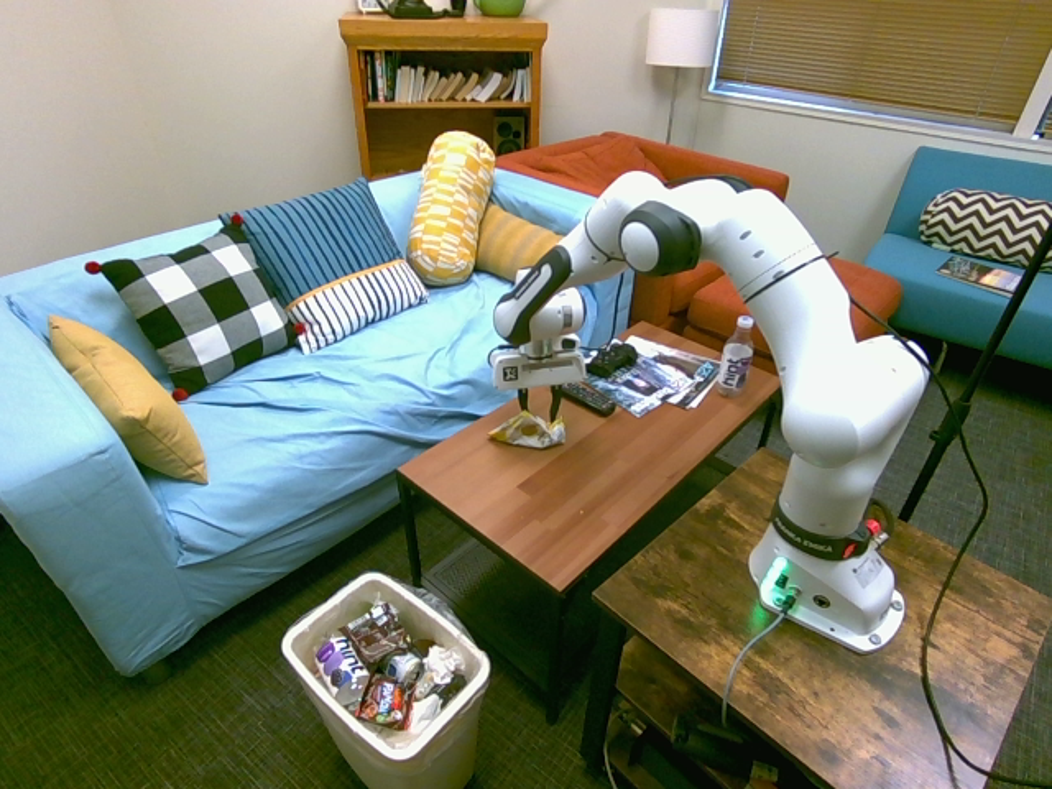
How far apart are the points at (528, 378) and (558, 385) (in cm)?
6.9
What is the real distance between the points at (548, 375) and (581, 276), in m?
0.348
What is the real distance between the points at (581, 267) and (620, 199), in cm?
12.9
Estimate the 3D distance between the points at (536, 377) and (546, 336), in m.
0.169
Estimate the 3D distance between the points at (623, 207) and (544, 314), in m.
0.286
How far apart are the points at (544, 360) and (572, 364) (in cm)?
6.0
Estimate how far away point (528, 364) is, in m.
1.362
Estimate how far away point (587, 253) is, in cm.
104.1
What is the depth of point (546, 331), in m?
1.209
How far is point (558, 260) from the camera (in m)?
1.062
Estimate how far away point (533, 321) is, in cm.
116.8
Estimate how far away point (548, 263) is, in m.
1.083
